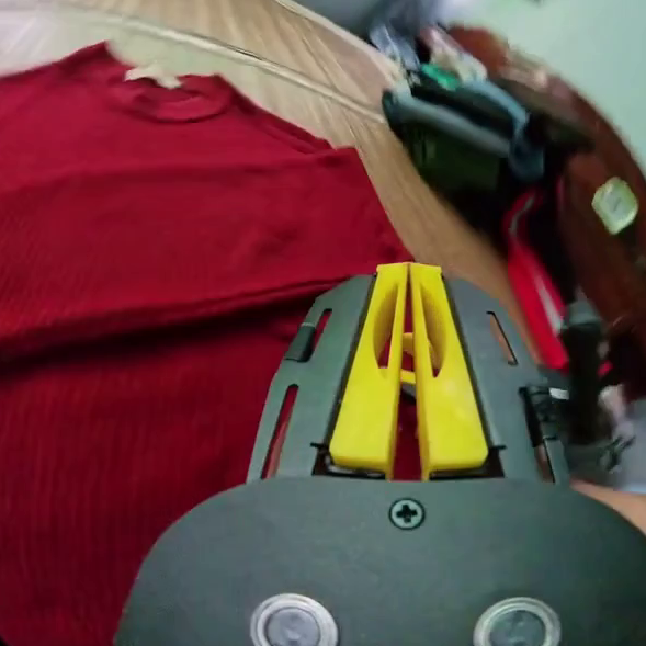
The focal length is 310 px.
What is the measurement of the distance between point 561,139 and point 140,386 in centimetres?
96.9

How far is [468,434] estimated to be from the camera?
0.065 m

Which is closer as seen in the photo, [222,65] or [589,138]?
[222,65]

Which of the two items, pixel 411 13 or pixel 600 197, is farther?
pixel 411 13

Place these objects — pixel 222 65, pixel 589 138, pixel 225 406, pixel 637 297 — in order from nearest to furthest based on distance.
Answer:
pixel 225 406 < pixel 222 65 < pixel 589 138 < pixel 637 297

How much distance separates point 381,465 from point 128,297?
0.668 ft

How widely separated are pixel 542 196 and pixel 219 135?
84.9cm

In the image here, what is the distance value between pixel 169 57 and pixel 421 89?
1.760 feet

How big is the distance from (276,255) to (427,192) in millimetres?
459

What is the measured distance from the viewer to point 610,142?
703 mm

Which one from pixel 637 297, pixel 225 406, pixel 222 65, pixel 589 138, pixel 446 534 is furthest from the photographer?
pixel 637 297

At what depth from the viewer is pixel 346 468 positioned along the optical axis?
0.225ft

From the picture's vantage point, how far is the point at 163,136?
0.865 ft

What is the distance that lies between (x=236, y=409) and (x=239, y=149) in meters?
0.275

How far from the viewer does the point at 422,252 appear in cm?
46.7

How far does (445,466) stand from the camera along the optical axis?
0.204 feet

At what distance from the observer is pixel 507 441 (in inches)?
2.36

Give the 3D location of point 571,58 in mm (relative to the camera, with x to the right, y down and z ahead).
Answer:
(1074, -1218, 761)

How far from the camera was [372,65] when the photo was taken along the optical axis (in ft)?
3.067

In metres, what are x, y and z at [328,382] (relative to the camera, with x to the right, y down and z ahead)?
(0.001, 0.015, 0.081)

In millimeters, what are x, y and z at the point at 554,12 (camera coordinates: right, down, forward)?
(1052, -1563, 731)

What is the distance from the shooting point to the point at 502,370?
0.241ft

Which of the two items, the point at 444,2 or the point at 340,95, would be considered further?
the point at 444,2
